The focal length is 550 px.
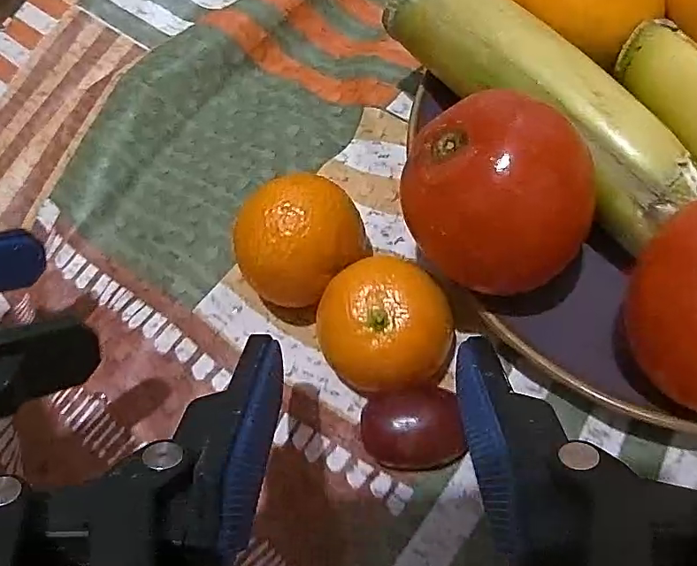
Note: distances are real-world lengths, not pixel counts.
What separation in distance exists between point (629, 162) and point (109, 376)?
0.160 metres

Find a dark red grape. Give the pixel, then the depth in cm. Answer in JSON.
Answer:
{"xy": [412, 427], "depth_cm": 12.4}

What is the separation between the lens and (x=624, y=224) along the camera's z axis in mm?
127

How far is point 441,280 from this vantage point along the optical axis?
0.153m

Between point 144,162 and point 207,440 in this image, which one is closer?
point 207,440

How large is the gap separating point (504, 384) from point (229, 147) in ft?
0.462

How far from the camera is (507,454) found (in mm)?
83

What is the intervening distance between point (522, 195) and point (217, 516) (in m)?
0.083

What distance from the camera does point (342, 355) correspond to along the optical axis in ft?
0.428

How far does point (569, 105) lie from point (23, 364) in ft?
0.482

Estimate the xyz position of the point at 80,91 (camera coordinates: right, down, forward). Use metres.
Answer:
(-0.147, -0.100, 0.260)

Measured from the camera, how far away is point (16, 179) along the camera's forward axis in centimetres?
21.5

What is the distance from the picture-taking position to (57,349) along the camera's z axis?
11.2 cm

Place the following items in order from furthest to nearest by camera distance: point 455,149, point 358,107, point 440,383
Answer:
1. point 358,107
2. point 440,383
3. point 455,149

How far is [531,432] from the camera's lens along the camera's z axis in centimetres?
8.8

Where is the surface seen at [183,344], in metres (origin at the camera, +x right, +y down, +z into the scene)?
(-0.051, 0.020, 0.163)

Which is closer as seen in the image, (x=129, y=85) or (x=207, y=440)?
(x=207, y=440)

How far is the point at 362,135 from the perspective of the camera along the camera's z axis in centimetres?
19.0
